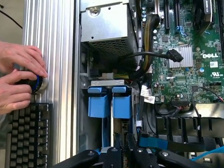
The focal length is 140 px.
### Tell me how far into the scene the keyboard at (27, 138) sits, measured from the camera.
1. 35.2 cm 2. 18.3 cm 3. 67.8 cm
1. 35.2 cm

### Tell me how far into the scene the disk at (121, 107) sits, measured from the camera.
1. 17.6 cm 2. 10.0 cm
1. 17.6 cm

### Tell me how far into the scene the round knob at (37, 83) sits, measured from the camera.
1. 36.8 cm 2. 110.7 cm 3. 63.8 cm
1. 36.8 cm

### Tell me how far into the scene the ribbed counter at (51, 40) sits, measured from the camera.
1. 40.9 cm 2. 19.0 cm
1. 40.9 cm

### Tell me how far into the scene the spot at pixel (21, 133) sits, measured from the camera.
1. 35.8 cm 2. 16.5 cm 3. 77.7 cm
1. 35.8 cm

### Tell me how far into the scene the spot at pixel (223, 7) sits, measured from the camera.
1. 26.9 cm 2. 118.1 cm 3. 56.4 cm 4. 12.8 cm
1. 26.9 cm

